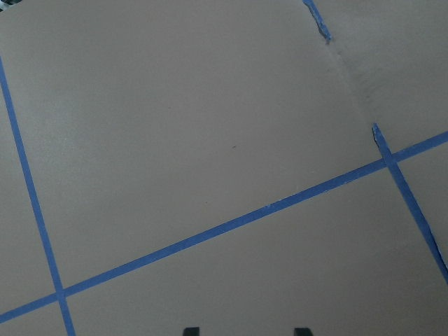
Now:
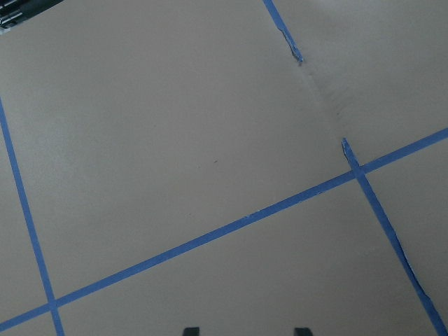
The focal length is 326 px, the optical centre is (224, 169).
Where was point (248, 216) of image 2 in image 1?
[268, 206]
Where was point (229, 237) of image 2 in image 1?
[248, 227]
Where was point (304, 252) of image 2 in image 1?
[329, 245]
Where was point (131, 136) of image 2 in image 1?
[143, 119]
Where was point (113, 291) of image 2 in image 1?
[124, 281]
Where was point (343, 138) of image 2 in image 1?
[374, 124]
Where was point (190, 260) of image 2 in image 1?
[205, 251]
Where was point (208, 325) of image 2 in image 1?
[223, 319]
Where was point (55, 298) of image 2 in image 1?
[63, 287]
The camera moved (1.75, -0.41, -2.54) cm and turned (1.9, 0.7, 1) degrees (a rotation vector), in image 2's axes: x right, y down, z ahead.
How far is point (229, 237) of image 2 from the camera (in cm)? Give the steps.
In image 1: (248, 227)
Lens distortion: small
With the camera's turn undone = (248, 227) rotated by (-1.9, -0.7, -1) degrees = (245, 238)
Disparity in x = 245 - 229 = 16 px
Pixels from centre = 245 - 224 = 21 px
Depth = (focal length * move right - pixels from centre * move ahead) / disparity = (326 * 1.75 - 21 * (-2.54)) / 16 = (570.5 - (-53.34)) / 16 = 623.84 / 16 = 39.0 cm
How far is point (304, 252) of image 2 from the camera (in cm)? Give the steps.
In image 1: (329, 245)
Lens distortion: small
With the camera's turn undone = (329, 245) rotated by (-1.9, -0.7, -1) degrees = (327, 254)
Disparity in x = 327 - 304 = 23 px
Pixels from centre = 327 - 224 = 103 px
Depth = (focal length * move right - pixels from centre * move ahead) / disparity = (326 * 1.75 - 103 * (-2.54)) / 23 = (570.5 - (-261.62)) / 23 = 832.12 / 23 = 36.2 cm
